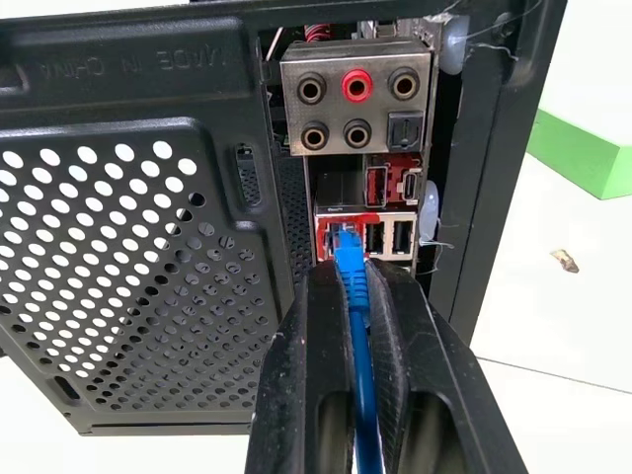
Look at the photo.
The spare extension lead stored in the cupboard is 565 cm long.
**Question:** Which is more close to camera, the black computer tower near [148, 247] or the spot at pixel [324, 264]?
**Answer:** the spot at pixel [324, 264]

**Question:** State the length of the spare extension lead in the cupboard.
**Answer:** 565 cm

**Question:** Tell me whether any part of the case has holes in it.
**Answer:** Yes, the case has a panel full of round holes.

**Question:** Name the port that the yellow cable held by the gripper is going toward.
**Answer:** The cable is blue, not yellow; it's at a port on the connector panel.

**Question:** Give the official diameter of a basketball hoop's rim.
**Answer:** 18 inches (about 45.7 cm)

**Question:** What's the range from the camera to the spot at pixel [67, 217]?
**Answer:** 11.6 cm

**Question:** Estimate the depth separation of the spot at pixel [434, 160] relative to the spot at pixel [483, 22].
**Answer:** 2.8 cm

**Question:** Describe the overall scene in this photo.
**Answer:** A gripper with dark fingers holds a blue cable at a port on a black computer case. The case has a perforated panel and a metal plate of connectors, and it rests on a white surface. A green object is visible at the right edge.

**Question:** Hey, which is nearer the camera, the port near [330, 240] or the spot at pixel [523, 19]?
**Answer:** the spot at pixel [523, 19]

